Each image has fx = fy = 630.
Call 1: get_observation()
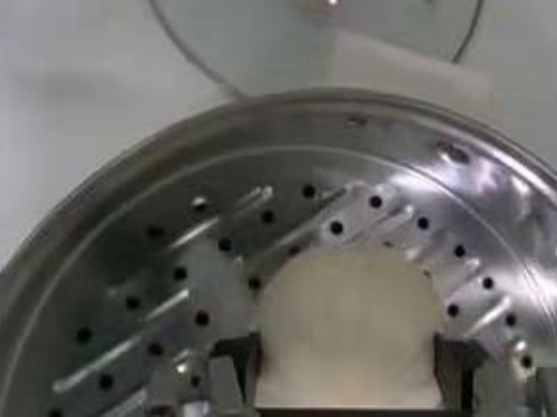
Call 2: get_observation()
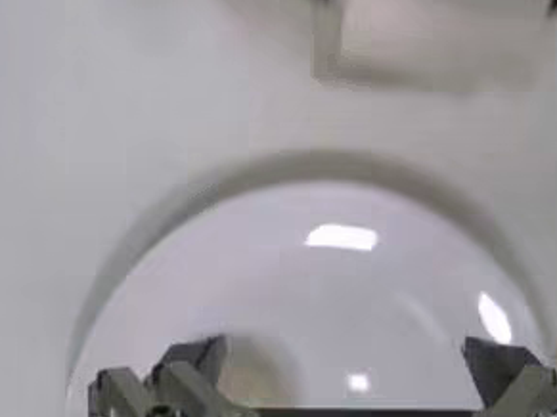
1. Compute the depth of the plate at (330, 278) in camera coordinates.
41.3 cm.
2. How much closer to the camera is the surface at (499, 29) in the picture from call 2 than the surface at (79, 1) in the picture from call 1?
20.3 cm.
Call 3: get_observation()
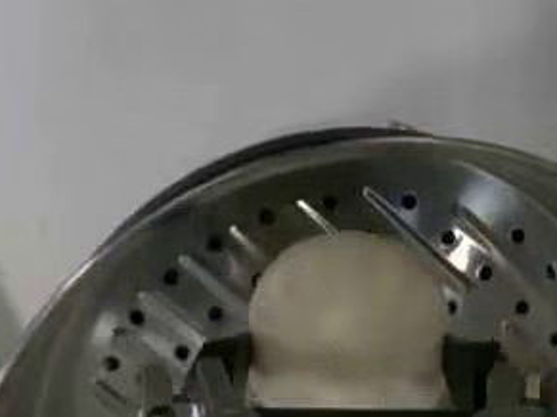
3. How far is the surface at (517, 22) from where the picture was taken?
40.7 cm.
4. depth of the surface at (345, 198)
27.9 cm.
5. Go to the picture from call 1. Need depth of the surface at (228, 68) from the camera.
44.8 cm.
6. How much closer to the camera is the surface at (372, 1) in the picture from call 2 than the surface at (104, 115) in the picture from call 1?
19.9 cm.
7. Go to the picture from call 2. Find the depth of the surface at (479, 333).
41.7 cm.
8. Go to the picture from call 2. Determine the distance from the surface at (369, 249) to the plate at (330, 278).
3.3 cm.
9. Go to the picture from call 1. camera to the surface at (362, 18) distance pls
46.9 cm.
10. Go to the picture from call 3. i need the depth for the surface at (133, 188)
40.3 cm.
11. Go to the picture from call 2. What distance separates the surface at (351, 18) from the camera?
23.8 cm.
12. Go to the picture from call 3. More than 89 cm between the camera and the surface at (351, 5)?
No.
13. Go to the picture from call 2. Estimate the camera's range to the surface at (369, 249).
41.0 cm.
